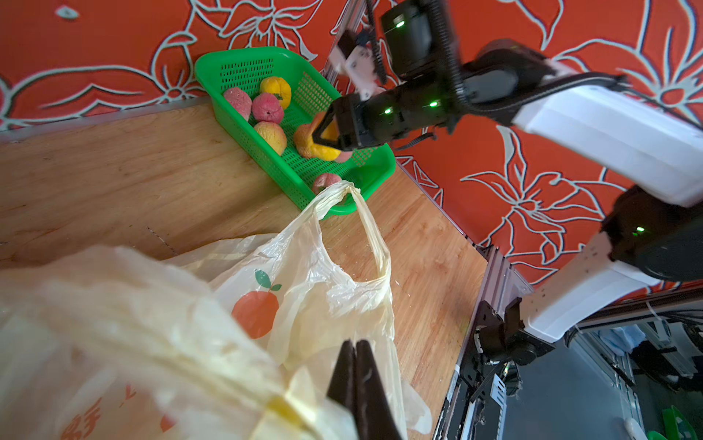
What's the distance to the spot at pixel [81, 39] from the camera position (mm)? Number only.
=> 334
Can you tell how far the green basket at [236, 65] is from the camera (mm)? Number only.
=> 481
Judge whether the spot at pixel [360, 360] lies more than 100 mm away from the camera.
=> no
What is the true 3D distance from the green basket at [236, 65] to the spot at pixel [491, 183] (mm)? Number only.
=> 670
